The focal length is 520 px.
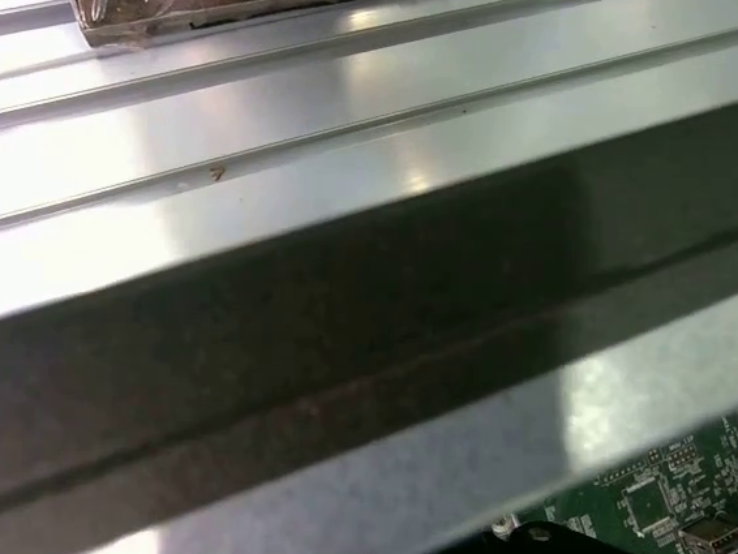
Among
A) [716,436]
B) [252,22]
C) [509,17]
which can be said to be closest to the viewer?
[716,436]

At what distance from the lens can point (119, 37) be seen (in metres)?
0.207

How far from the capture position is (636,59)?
253 mm

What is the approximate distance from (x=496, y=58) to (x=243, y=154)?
124 mm

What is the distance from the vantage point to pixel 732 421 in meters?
0.200

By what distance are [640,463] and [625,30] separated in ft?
0.667

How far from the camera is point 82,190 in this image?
201mm

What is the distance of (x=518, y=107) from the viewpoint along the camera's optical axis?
23.7 centimetres

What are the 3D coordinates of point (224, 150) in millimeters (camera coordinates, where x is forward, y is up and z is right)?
(213, 52, -59)

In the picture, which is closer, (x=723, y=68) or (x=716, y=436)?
(x=716, y=436)

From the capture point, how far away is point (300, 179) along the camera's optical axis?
216 mm

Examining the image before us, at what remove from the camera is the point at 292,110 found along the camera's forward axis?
0.725 feet

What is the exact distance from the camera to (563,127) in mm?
237

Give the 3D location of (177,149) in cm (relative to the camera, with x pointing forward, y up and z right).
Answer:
(21.0, 5.2, -7.7)

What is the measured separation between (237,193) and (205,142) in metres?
0.025

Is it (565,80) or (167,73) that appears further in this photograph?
(565,80)

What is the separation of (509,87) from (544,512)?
0.593 feet

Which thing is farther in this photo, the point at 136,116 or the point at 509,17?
the point at 509,17

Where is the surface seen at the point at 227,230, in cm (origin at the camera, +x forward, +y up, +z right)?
(20.7, 1.9, -5.6)

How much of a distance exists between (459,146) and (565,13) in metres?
0.092

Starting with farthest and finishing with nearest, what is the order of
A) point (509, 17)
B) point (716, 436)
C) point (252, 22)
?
1. point (509, 17)
2. point (252, 22)
3. point (716, 436)

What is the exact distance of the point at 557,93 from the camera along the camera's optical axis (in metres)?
0.242

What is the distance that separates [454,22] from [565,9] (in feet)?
0.191
